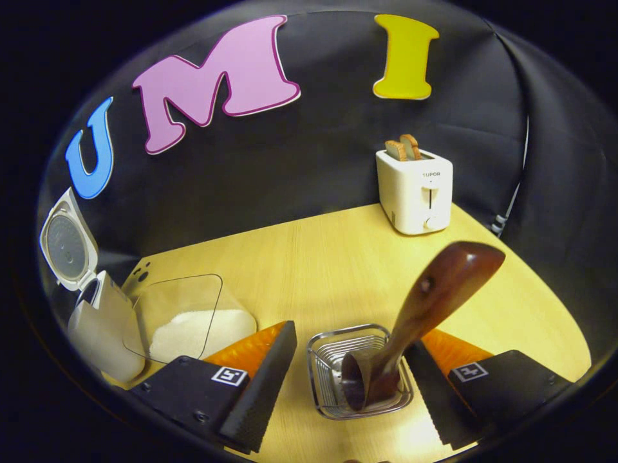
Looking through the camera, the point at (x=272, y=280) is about three hundred eighty-five millimetres away.
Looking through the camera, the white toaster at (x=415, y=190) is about three hundred twenty-three millimetres away.
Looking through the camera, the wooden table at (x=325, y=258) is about four hundred five millimetres away.
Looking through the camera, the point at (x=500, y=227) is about four hundred forty-three millimetres away.
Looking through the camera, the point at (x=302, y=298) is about three hundred twenty-six millimetres away.
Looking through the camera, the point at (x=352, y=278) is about three hundred thirty-eight millimetres away.
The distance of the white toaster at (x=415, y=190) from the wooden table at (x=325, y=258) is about two hundred twenty-six millimetres.
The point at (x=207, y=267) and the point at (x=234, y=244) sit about one hundred six millimetres from each other.
